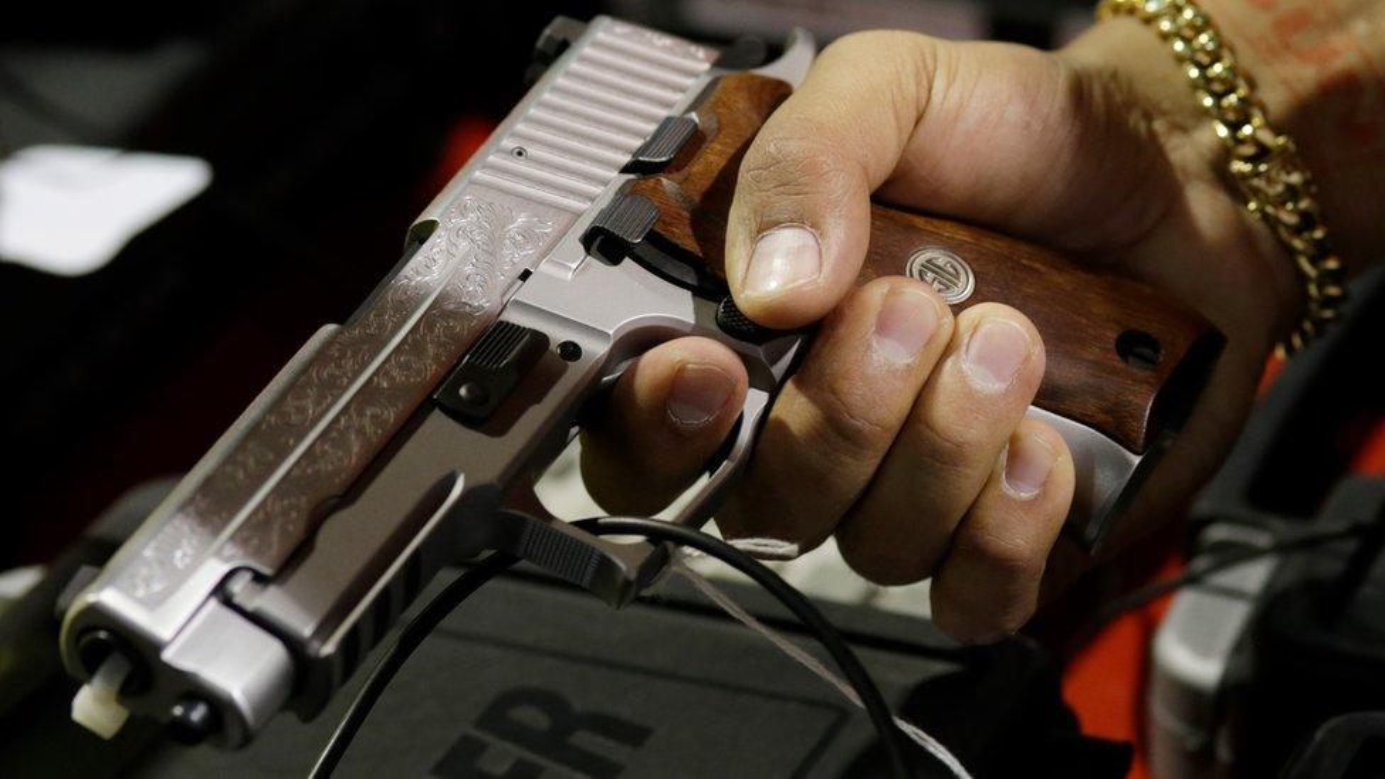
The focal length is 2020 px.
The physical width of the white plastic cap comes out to 0.3 inches.
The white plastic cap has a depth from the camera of 11.4 inches.
